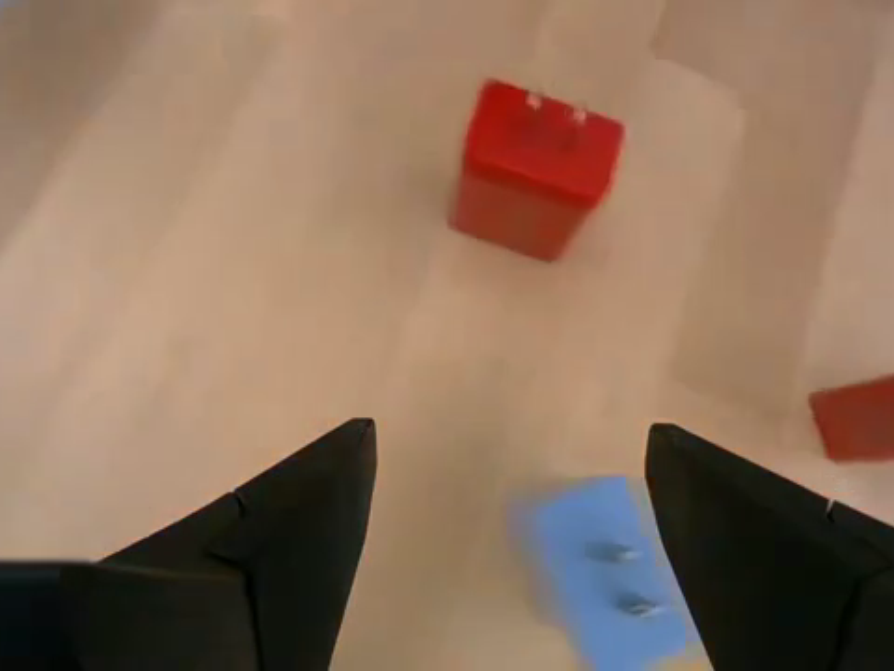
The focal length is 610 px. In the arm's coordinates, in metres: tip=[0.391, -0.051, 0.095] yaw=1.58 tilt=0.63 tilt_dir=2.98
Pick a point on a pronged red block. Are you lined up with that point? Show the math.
Pronged red block: pixel (535, 168)
Spot straight below the gripper: (447, 477)
Offset right in the image ≈ 0.019 m
Offset up in the image ≈ 0.085 m
Image right, in the arm's axes = (cos(yaw), sin(yaw)) = (cos(1.58), sin(1.58)) = (-0.009, 1.000)
Image up, in the arm's axes = (-sin(yaw), cos(yaw)) = (-1.000, -0.009)
Move = offset right × image right + offset up × image up = 0.019 × (-0.009, 1.000) + 0.085 × (-1.000, -0.009) = (-0.085, 0.018) m
New position = tip + move = (0.391, -0.051) + (-0.085, 0.018) = (0.306, -0.033) m
Distance to move = √((-0.085)² + 0.018²) = 0.087 m
Lined up (within 0.02 m)? 0.087 ≥ 0.02, so no
